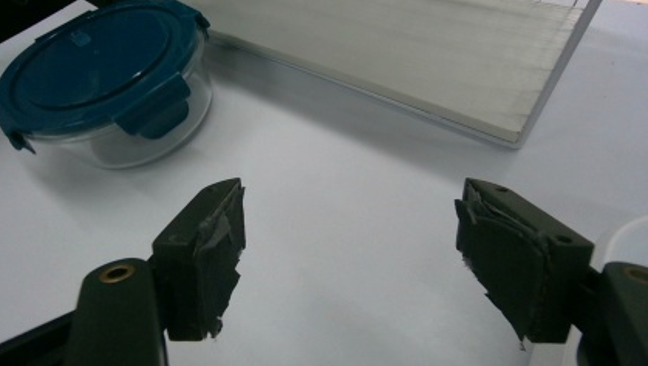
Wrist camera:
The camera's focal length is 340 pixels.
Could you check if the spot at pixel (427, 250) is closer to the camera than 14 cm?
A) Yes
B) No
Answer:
B
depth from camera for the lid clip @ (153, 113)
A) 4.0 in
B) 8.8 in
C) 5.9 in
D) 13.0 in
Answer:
B
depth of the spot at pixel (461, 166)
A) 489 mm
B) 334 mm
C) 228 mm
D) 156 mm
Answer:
C
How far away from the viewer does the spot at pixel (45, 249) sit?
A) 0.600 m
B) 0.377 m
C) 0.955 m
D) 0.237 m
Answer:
D
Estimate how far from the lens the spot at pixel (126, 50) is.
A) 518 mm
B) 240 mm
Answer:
B
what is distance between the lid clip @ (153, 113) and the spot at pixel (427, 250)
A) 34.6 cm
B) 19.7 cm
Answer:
B
